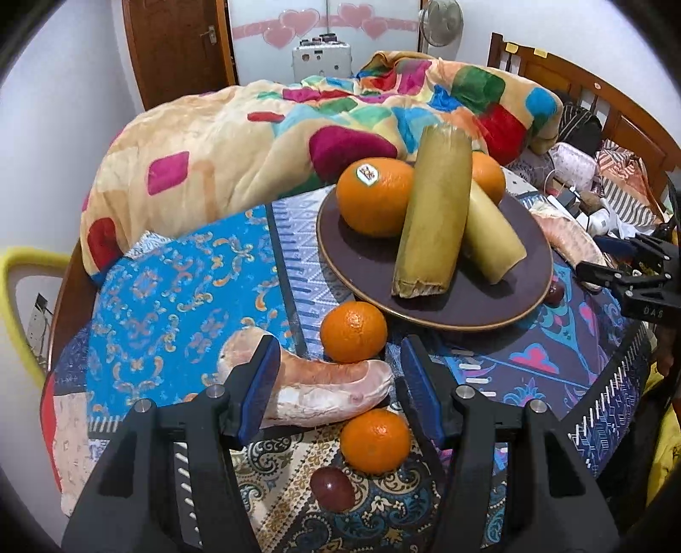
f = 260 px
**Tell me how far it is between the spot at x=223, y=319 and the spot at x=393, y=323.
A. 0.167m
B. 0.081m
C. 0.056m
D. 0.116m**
D

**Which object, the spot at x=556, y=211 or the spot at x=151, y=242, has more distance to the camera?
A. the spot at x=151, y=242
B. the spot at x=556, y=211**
A

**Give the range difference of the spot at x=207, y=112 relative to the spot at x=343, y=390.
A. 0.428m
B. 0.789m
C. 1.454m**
A

